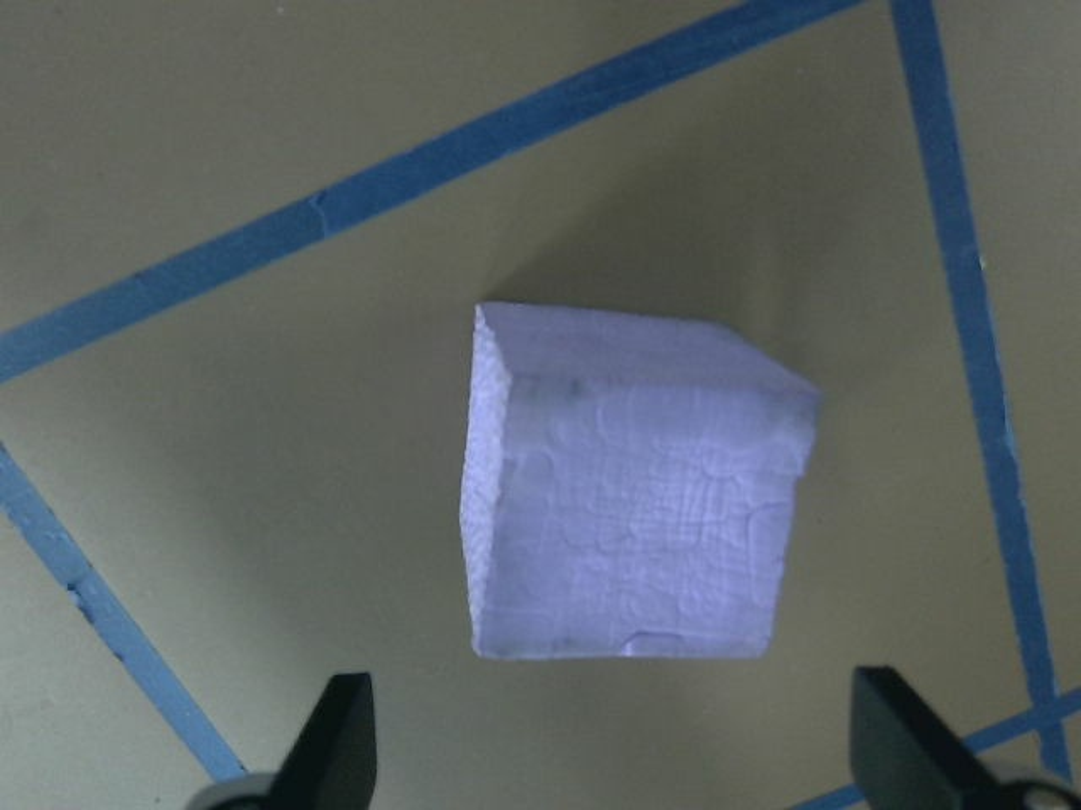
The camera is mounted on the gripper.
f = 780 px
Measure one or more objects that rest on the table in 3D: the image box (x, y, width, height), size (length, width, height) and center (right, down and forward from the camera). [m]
white foam block: [461, 302, 358, 356]; [0.060, 0.057, 0.062]; [0.014, 0.012, 0.171] m

